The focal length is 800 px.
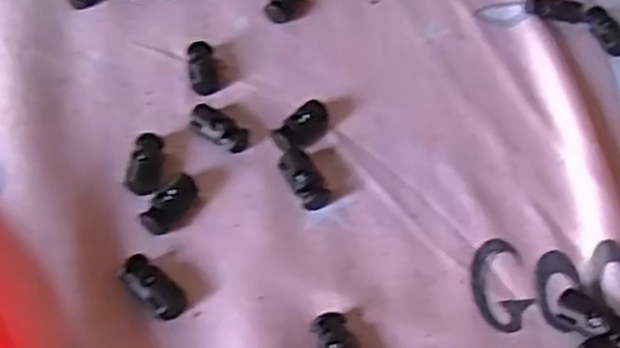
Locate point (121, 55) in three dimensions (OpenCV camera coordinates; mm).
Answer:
(-92, -58, 382)

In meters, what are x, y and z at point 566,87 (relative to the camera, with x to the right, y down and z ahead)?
(0.117, -0.040, 0.374)

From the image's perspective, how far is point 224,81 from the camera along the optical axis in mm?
371

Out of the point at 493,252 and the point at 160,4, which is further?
the point at 160,4

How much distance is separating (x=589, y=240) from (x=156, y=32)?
22.1 centimetres

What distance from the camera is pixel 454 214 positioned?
33.2cm

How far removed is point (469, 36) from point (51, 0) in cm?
21.2

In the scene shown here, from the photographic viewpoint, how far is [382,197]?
335 mm

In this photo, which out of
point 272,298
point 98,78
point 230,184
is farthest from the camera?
point 98,78

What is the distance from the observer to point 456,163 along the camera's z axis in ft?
1.14

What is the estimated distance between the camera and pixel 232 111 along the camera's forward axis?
355 mm

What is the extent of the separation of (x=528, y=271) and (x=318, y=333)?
0.288ft

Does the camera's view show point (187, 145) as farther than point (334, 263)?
Yes

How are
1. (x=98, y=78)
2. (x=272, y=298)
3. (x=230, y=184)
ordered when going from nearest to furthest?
1. (x=272, y=298)
2. (x=230, y=184)
3. (x=98, y=78)

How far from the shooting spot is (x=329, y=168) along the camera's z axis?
0.34 metres

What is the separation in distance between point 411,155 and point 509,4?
4.49 inches

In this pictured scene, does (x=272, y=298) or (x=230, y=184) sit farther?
(x=230, y=184)

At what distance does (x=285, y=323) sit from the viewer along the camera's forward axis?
11.46 inches

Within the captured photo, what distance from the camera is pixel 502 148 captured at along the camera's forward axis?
1.160 feet

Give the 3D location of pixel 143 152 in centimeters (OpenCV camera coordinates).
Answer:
(-7.1, -0.9, 33.8)

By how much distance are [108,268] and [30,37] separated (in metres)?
0.15

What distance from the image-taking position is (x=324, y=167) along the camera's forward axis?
1.124 feet

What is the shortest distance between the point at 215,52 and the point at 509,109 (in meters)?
0.14
